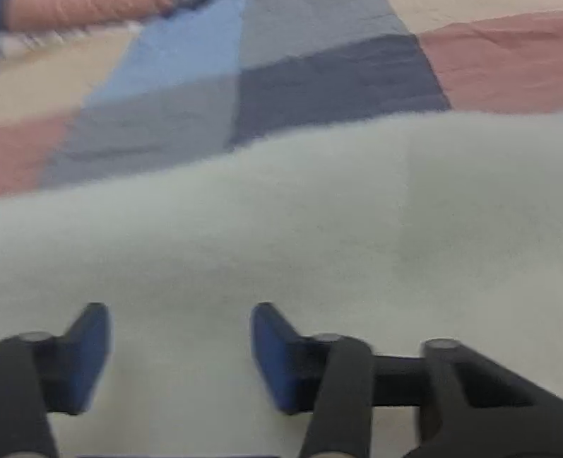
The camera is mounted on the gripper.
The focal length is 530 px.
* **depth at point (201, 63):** 51.7 cm
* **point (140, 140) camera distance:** 42.4 cm
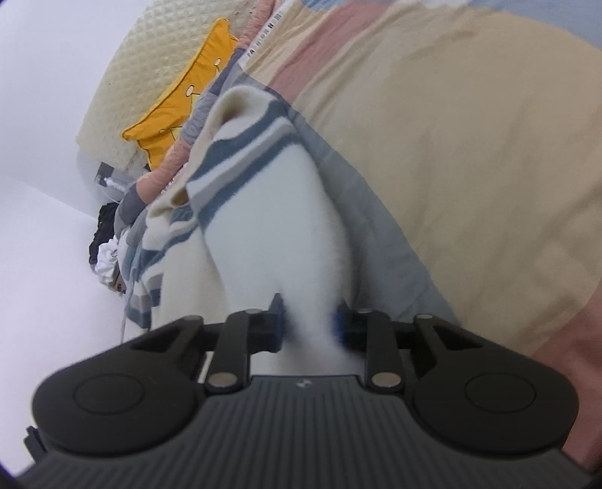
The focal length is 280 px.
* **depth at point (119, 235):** 93.7 cm
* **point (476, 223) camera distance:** 13.9 cm
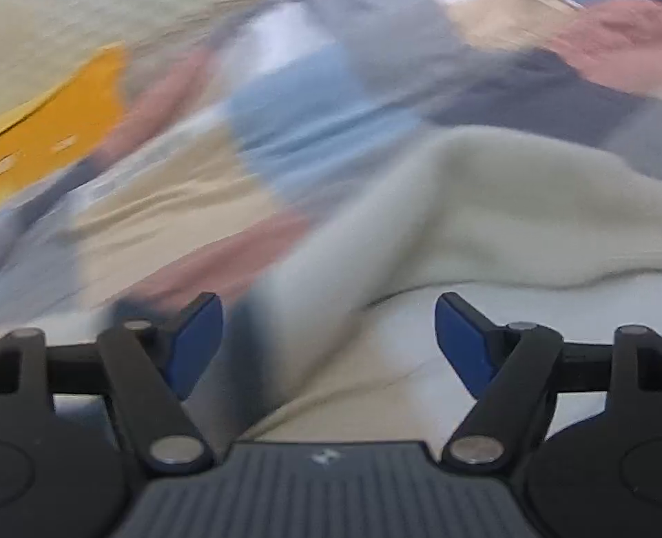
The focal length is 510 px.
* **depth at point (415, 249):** 34.5 cm
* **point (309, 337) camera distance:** 30.0 cm
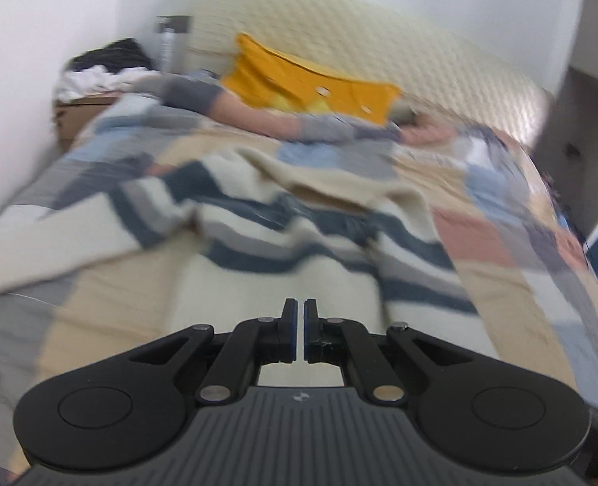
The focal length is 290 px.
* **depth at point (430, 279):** 39.3 cm
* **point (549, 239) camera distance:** 68.3 cm
